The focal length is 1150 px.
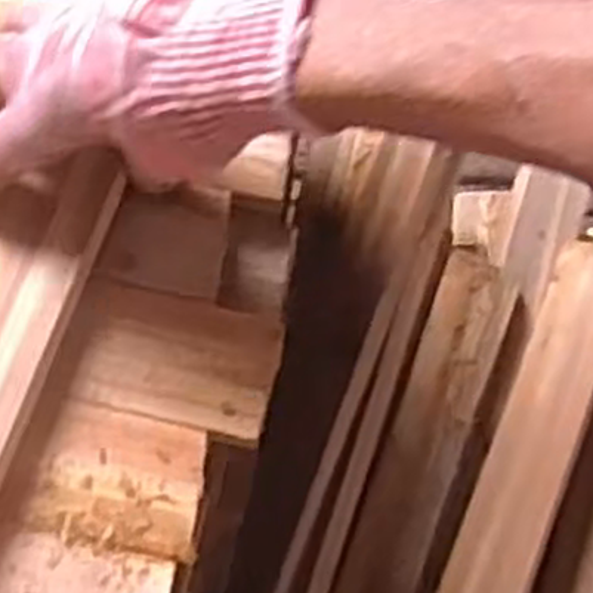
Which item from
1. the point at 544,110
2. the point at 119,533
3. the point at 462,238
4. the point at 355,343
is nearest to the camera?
the point at 544,110

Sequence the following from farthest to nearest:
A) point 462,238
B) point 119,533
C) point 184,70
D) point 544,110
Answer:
point 462,238
point 119,533
point 184,70
point 544,110

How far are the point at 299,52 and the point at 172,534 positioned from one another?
0.199m

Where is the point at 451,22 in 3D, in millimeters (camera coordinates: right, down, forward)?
(48, -85, 357)

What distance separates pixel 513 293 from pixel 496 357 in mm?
47

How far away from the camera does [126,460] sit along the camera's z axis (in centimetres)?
46.4

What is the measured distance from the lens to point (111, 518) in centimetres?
45.6

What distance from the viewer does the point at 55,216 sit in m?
0.467

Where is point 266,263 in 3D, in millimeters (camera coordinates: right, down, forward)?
(-13, -15, 518)

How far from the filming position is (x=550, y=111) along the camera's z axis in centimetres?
32.9

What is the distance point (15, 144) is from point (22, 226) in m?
0.044

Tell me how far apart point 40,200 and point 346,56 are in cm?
16.2

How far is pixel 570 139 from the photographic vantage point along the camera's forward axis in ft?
1.073

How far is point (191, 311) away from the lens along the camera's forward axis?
491mm

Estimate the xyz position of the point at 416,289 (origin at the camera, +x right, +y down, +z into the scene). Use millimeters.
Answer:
(83, -6, 811)

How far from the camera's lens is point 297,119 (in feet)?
1.253

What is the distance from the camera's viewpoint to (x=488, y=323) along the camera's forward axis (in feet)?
2.685

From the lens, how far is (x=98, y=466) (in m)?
0.461

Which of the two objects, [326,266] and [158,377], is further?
[326,266]

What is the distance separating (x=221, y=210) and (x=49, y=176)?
0.255 ft

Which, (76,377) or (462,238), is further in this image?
(462,238)

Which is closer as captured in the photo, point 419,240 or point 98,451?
point 98,451

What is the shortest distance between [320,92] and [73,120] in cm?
10.2
